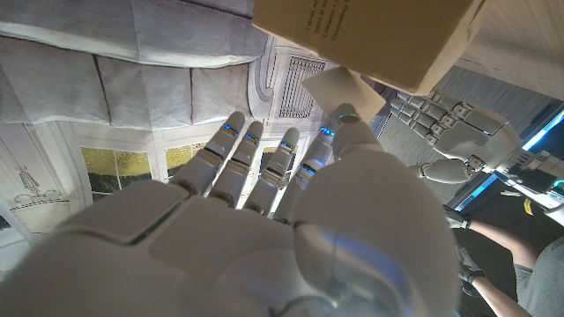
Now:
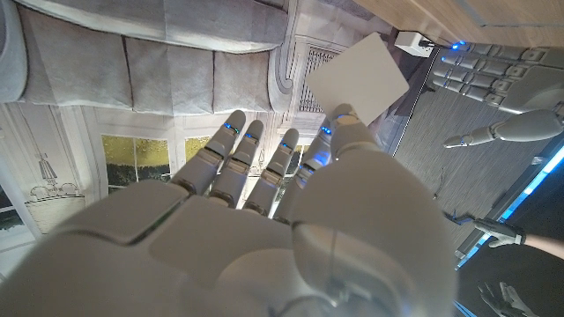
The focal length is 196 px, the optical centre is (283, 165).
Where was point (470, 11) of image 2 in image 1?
hidden
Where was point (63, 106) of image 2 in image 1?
[37, 124]
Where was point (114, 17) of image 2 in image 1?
[82, 36]
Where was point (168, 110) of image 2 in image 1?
[147, 126]
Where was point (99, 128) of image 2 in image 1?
[77, 141]
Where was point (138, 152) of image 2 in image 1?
[119, 163]
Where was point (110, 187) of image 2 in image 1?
[94, 193]
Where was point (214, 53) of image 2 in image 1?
[191, 70]
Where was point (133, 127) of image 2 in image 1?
[112, 140]
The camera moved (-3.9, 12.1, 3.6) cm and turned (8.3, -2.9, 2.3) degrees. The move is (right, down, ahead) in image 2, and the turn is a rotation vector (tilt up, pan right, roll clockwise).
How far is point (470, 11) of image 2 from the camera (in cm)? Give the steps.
Same point in image 1: hidden, so can't triangulate
Depth by eye ≈ 46.5 cm
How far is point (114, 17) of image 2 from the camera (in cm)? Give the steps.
Same point in image 1: (82, 36)
Lens distortion: small, but non-square pixels can throw off triangulation
Depth by eye ≈ 40.4 cm
